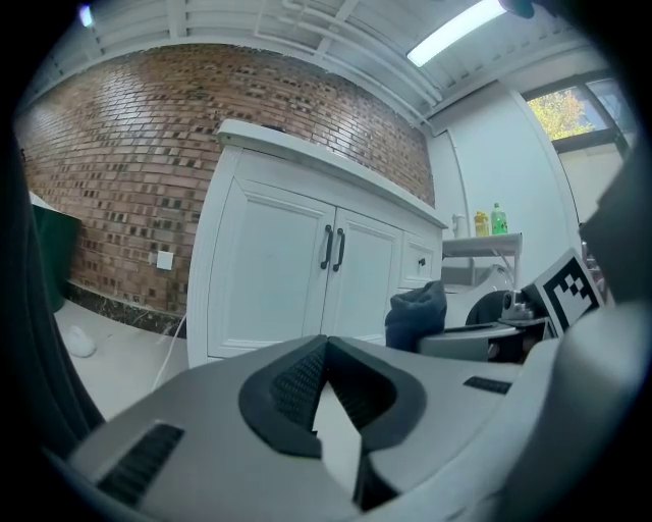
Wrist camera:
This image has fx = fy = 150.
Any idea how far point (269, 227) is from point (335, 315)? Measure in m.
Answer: Approx. 0.312 metres.
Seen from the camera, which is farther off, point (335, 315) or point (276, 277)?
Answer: Point (335, 315).
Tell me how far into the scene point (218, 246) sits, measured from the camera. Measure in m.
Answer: Approx. 0.324 metres.
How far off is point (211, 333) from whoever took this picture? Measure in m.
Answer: Approx. 0.305 metres.
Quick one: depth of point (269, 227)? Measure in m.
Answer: Approx. 0.378 metres.
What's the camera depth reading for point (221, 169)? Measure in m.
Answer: Approx. 0.320 metres.
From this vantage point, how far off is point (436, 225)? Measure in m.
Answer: Approx. 0.699 metres.
